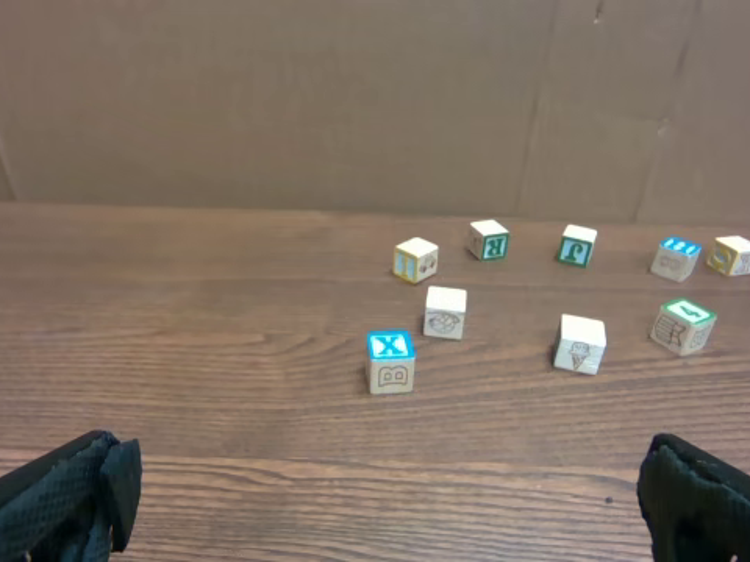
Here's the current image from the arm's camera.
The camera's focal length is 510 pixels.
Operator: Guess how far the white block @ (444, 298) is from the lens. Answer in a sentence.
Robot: It's roughly 39.9 centimeters from the lens.
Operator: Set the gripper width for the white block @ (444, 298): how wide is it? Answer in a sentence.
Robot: I'd estimate 3.1 centimeters.
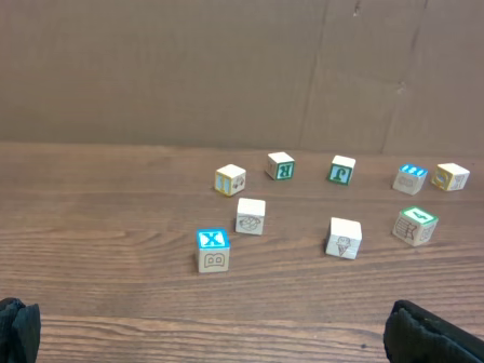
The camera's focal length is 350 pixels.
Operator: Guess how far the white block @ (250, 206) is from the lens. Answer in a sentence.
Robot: It's roughly 39.8 centimeters from the lens.
